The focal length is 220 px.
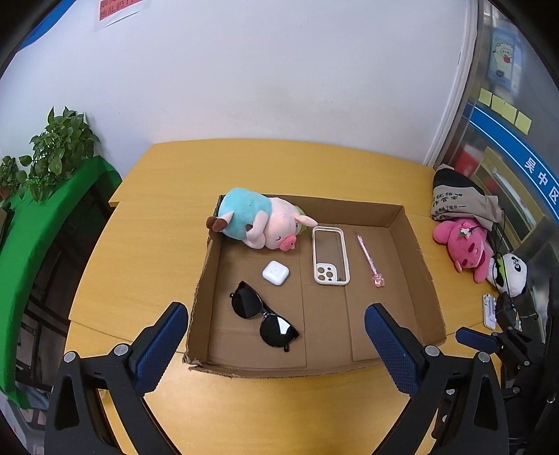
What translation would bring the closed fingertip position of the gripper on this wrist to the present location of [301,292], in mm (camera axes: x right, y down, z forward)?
(49, 63, 275)

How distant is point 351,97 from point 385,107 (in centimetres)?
15.9

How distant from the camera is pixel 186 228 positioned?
0.492 m

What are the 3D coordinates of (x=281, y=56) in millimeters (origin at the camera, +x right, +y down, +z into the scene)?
(18, -640, 538)

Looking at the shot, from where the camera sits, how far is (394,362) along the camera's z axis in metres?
0.076

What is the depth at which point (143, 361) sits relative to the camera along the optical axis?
2.52 inches

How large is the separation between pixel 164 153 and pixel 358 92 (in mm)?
799

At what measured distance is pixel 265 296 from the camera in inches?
15.45

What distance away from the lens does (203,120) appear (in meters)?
0.728

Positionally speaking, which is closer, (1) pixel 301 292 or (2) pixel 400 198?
(1) pixel 301 292

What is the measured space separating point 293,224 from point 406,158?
2.743 ft

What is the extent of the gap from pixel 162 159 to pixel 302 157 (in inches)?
21.00

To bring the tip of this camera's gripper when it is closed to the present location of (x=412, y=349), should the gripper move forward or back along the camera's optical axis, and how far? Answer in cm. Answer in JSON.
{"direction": "back", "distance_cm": 6.1}

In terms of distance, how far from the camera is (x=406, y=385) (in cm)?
6.3

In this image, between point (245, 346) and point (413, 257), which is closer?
point (245, 346)

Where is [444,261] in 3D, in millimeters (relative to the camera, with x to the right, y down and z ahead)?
(492, 59, 482)

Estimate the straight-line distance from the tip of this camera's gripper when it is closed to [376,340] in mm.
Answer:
66

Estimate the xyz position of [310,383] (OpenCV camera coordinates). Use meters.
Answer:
(0.058, 0.240, 0.303)

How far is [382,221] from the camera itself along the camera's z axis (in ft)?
1.684

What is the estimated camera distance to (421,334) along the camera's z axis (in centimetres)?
34.7

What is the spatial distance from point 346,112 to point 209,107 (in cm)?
53.7

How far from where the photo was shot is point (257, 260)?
1.444ft

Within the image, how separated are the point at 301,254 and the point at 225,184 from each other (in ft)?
1.040

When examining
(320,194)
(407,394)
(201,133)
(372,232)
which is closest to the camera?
(407,394)

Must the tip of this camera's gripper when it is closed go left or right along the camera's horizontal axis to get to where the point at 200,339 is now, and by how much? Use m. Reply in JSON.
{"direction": "left", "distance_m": 0.120}

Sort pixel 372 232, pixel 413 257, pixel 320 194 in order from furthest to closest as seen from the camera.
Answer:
1. pixel 320 194
2. pixel 372 232
3. pixel 413 257

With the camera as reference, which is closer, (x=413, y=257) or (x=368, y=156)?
(x=413, y=257)
